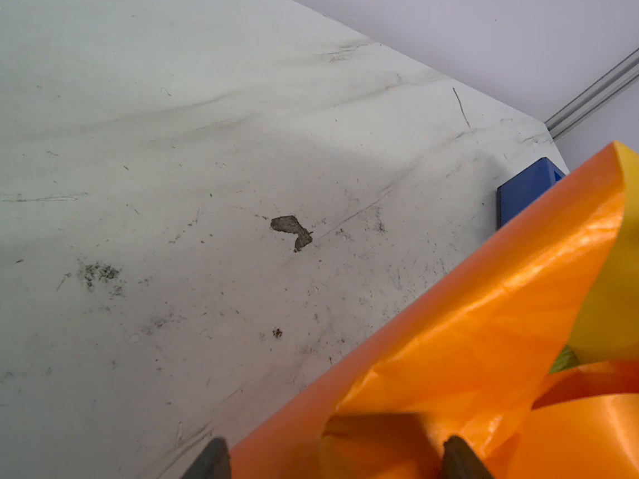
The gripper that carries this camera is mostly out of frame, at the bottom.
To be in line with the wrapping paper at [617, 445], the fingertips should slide 3.4in right.
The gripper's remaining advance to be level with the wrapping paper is 0.6in.
